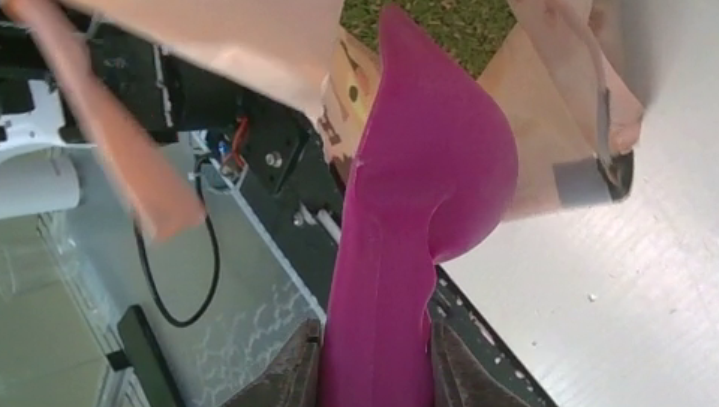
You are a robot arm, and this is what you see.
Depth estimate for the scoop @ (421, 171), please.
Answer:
It's about 16.3 centimetres away.
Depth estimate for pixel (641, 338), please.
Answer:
It's about 34.5 centimetres away.
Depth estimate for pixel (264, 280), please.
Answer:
It's about 59.8 centimetres away.
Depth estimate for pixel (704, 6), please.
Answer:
It's about 30.2 centimetres away.
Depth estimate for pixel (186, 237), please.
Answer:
It's about 69.2 centimetres away.
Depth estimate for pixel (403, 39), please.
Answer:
It's about 18.1 centimetres away.
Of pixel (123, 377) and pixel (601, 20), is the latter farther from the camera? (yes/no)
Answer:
No
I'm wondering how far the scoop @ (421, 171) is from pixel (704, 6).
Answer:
They're about 21.8 centimetres apart.
